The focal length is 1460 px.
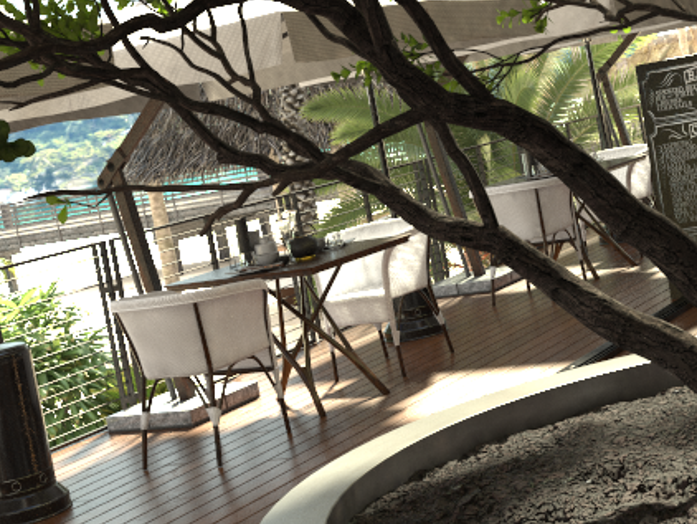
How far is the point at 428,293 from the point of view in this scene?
9046 mm

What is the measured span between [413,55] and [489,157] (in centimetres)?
1222

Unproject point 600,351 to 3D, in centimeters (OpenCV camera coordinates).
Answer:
(125, 44, 729)

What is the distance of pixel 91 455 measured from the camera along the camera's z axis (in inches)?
293

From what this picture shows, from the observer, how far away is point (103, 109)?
8.36 metres

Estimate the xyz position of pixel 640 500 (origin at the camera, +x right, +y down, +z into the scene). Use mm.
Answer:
(389, 316, 1968)

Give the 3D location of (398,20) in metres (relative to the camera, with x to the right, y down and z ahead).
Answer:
(0.23, -1.08, 6.52)

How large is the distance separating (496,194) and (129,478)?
11.9 feet

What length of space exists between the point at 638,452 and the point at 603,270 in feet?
27.4

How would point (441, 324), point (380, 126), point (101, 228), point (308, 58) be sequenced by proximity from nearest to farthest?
point (380, 126)
point (308, 58)
point (441, 324)
point (101, 228)

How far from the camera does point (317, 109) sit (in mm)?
16874

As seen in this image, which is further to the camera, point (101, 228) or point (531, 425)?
point (101, 228)

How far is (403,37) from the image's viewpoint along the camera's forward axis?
2.85m

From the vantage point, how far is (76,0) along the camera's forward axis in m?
2.64

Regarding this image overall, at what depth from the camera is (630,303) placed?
8.74 metres

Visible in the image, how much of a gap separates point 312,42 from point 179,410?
8.17 feet

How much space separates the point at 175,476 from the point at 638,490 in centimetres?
476

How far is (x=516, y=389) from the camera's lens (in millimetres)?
2751

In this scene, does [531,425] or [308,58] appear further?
[308,58]

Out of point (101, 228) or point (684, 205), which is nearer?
point (684, 205)

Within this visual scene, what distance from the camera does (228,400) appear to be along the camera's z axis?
7887mm

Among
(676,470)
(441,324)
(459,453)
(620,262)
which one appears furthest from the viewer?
(620,262)

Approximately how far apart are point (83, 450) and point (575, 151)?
6.06 m
